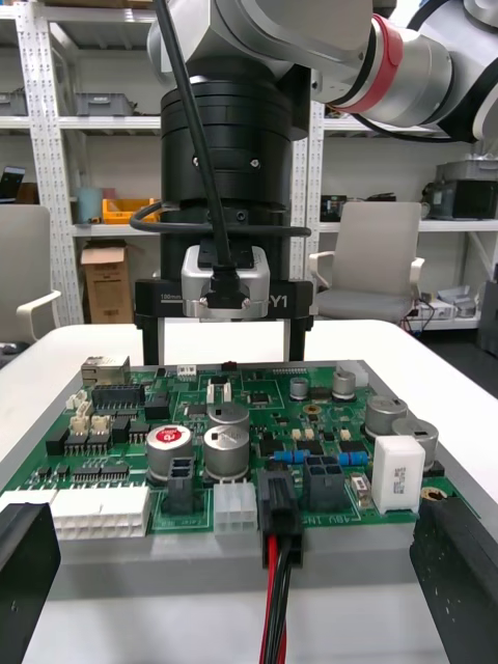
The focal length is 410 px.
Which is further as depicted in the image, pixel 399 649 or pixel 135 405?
pixel 135 405

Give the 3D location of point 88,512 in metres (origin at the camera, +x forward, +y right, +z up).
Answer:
(0.132, -0.051, -0.059)

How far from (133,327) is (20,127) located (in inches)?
74.43

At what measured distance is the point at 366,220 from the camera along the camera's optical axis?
2044 millimetres

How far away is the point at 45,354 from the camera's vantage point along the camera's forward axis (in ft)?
2.314

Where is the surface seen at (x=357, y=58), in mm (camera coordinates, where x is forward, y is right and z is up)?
(259, 72, 175)

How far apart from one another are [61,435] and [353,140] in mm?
2969

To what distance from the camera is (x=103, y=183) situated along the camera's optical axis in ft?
8.289

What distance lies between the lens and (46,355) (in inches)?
27.54

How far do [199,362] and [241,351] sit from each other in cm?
8.5

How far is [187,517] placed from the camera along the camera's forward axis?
0.461 feet

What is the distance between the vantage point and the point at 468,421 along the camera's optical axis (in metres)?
0.490

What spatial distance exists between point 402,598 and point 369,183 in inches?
118.53

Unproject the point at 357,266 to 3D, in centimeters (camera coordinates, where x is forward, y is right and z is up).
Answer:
(207.4, 57.0, 32.9)

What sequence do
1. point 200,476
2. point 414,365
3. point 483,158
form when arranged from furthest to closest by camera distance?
point 483,158 → point 414,365 → point 200,476

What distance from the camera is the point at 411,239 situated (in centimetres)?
197.4

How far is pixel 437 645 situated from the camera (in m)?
0.134

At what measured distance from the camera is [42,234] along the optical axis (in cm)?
137.1

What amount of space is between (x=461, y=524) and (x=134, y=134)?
9.005ft

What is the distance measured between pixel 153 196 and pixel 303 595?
2684 mm

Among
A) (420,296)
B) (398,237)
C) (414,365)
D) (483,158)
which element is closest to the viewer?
(414,365)

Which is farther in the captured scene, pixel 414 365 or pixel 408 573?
pixel 414 365

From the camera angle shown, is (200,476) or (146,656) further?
(200,476)
